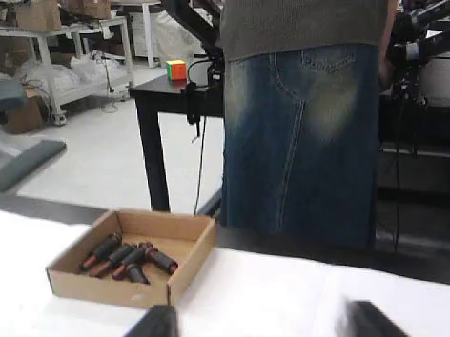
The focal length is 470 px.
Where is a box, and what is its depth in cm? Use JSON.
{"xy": [97, 281], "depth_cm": 51.9}
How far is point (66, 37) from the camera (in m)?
3.859
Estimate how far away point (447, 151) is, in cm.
249.4
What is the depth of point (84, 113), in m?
3.797
